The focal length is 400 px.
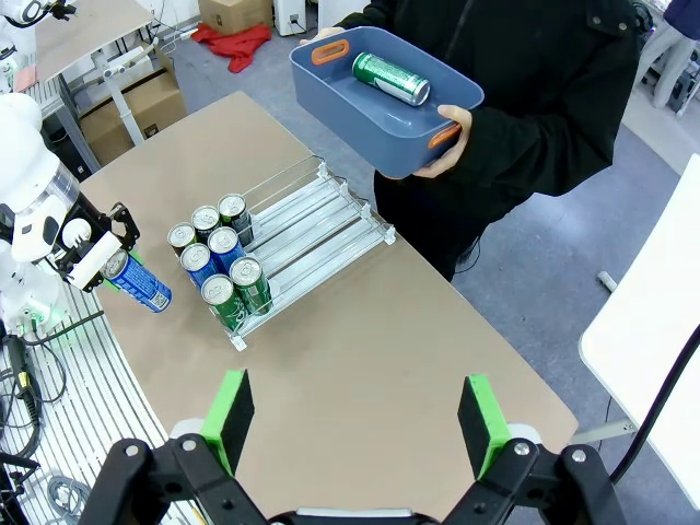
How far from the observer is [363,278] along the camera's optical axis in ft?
2.484

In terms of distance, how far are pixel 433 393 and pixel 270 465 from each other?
306 millimetres

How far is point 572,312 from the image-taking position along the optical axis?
5.520ft

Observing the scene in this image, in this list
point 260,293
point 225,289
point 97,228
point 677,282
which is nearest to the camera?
point 97,228

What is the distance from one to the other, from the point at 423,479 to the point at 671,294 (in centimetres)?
76.5

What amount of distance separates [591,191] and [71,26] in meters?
3.125

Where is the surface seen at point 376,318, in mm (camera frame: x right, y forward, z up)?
(50, 718, -86)

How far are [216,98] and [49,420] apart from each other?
7.154 ft

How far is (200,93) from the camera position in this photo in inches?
91.50

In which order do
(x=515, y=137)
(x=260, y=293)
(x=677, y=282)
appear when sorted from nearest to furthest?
1. (x=515, y=137)
2. (x=260, y=293)
3. (x=677, y=282)

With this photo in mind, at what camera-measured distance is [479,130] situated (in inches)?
20.28

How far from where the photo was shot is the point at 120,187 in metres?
0.862

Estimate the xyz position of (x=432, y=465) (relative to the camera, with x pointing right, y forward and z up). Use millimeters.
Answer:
(140, 596, -324)

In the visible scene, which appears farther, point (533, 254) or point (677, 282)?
point (533, 254)

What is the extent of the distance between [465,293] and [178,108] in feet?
5.775

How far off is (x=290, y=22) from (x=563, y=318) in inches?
107.17

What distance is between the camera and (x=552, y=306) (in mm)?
1700

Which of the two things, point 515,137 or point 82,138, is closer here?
point 515,137

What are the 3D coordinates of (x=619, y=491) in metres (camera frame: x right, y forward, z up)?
(1.222, 1.272, -0.994)

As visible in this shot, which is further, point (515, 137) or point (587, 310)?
point (587, 310)

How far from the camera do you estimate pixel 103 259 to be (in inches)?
15.25

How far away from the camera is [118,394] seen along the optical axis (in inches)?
29.75

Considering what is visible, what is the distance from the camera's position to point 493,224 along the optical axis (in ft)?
6.238
